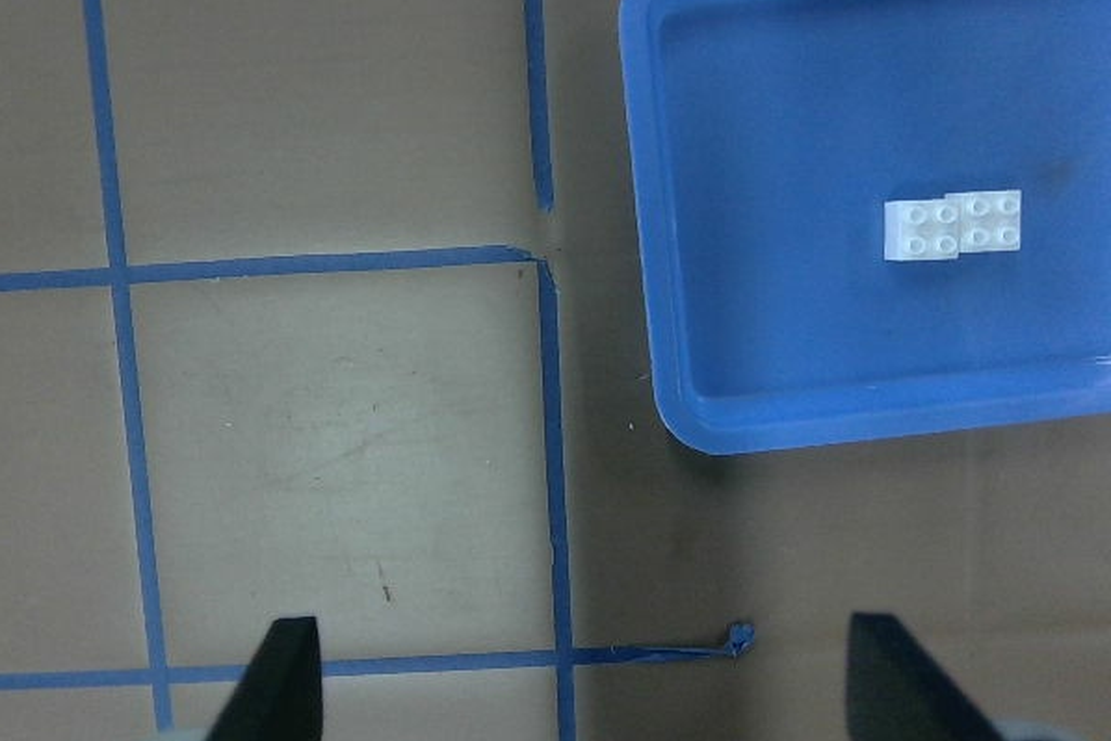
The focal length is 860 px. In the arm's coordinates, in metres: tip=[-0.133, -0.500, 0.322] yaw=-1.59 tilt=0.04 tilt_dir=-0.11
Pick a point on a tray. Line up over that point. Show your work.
Tray: pixel (823, 75)
Spot straight below the gripper: (545, 375)
Offset right in the image ≈ 0.155 m
Offset up in the image ≈ 0.164 m
Image right, in the arm's axes = (cos(yaw), sin(yaw)) = (cos(-1.59), sin(-1.59)) = (-0.019, -1.000)
Image up, in the arm's axes = (-sin(yaw), cos(yaw)) = (1.000, -0.019)
Move = offset right * image right + offset up * image up = 0.155 * (-0.019, -1.000) + 0.164 * (1.000, -0.019) = (0.161, -0.158) m
New position = tip + move = (-0.133, -0.500) + (0.161, -0.158) = (0.028, -0.658) m
Length of the move = sqrt(0.161^2 + (-0.158)^2) = 0.226 m
Lined up to begin with (within 0.02 m)? 0.226 >= 0.02, so no
